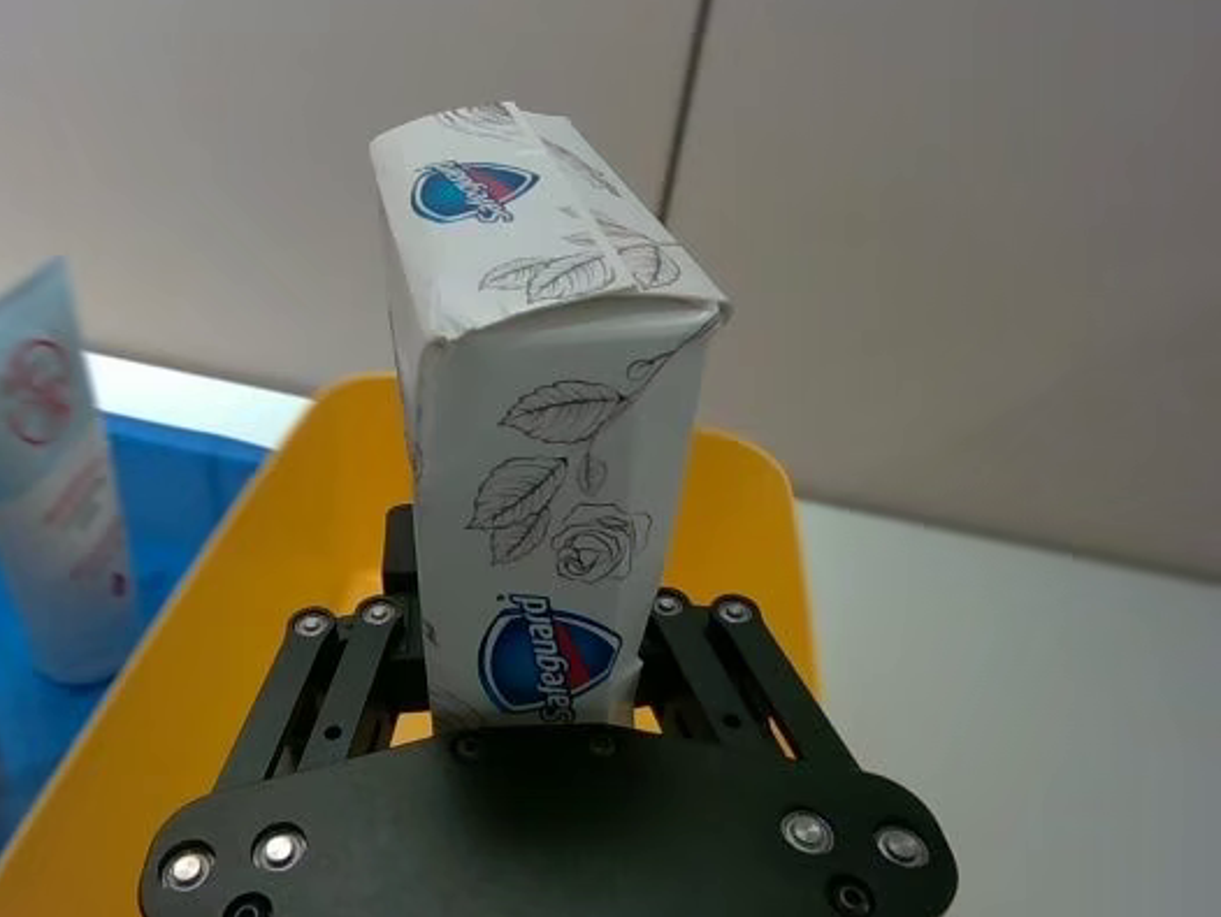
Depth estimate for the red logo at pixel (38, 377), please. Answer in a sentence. Measured from the camera, the red logo at pixel (38, 377) is 30.6 cm away.
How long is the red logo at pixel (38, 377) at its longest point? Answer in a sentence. The longest side of the red logo at pixel (38, 377) is approximately 3.6 cm.
